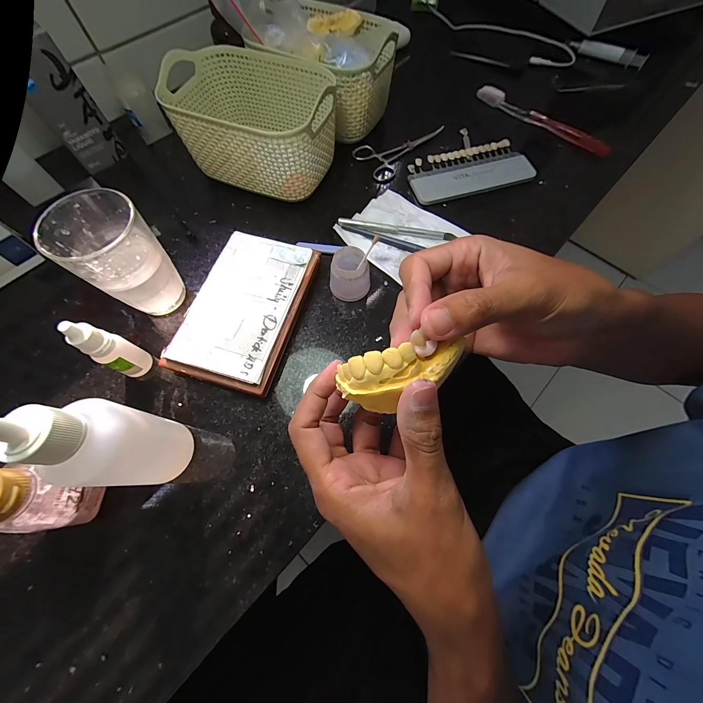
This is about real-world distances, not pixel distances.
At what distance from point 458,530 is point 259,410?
178 mm

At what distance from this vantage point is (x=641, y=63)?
467 mm

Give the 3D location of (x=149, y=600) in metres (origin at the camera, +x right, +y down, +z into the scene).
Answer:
(-0.137, 0.169, 0.201)

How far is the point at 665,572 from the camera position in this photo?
6.86 inches

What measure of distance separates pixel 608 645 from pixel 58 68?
0.650 m

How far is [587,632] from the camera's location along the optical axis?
190mm

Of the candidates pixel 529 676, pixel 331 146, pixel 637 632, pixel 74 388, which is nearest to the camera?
pixel 637 632

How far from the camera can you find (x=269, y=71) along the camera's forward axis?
32.8cm

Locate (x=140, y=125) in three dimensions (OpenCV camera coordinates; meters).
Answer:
(-0.281, -0.301, 0.392)

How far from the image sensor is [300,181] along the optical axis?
1.037 feet

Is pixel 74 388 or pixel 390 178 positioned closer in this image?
pixel 74 388

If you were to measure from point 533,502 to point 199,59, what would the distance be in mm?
597

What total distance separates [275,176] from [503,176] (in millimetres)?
266

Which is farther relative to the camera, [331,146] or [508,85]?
[508,85]

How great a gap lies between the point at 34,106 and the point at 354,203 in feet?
1.127

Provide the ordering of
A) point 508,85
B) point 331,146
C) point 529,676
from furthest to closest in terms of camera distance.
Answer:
1. point 508,85
2. point 331,146
3. point 529,676

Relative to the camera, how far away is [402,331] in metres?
0.155

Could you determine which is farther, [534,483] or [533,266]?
[534,483]

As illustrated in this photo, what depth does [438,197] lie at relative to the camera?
0.340 m

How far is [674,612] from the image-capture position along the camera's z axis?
158 mm

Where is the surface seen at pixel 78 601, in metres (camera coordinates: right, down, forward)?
(-0.187, 0.172, 0.202)

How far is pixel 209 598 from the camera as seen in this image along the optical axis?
203mm

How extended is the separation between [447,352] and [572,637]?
0.218 meters
